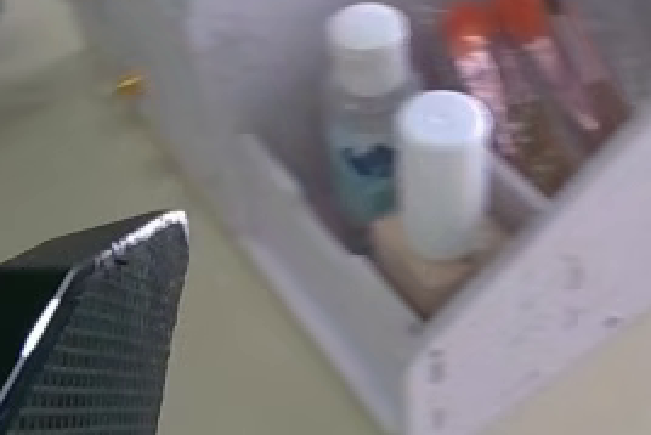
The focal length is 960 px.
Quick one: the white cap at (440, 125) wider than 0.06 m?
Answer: no
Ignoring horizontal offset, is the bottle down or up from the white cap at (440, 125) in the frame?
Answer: up
